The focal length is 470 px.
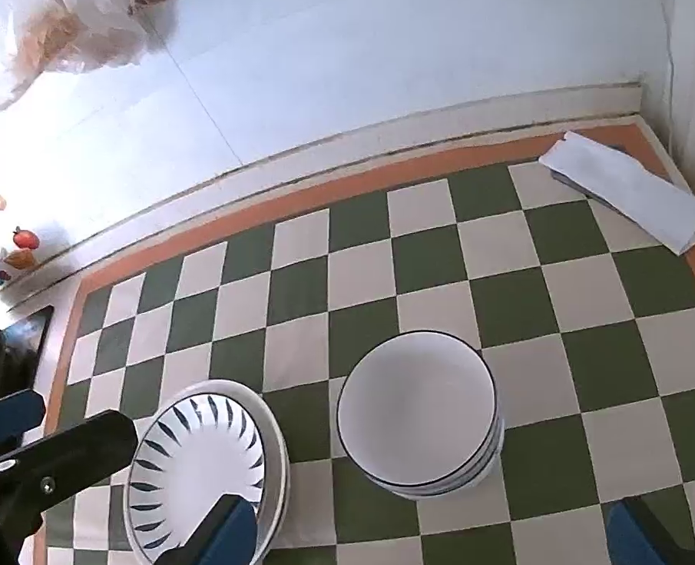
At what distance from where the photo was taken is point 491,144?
584 mm

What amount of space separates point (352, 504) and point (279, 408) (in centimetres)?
12.9

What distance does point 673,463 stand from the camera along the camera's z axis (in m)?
0.30

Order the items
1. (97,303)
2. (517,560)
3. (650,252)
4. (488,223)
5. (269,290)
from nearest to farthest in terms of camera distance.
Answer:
(517,560), (650,252), (488,223), (269,290), (97,303)

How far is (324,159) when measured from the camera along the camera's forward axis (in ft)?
2.12

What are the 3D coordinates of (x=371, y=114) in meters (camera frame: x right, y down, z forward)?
(0.024, -0.220, 0.598)

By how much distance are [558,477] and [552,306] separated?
166 millimetres

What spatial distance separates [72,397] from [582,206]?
72.5 cm

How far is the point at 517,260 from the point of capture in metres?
0.47

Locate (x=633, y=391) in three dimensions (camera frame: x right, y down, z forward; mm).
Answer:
(246, 88, 352)

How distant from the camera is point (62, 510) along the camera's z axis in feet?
1.66

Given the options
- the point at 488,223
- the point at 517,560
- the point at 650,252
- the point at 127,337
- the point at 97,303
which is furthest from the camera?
the point at 97,303

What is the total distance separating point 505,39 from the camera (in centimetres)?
49.7

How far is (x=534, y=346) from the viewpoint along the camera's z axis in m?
0.41

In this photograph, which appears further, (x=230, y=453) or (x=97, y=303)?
(x=97, y=303)

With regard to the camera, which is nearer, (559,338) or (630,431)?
(630,431)

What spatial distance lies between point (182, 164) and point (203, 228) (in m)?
0.10

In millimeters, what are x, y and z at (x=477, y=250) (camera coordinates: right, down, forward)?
(136, -35, 493)

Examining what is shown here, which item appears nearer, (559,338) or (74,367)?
(559,338)

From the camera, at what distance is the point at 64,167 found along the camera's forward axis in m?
0.62

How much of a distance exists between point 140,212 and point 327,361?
17.37 inches

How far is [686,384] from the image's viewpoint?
335 mm

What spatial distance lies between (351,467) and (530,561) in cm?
17.8
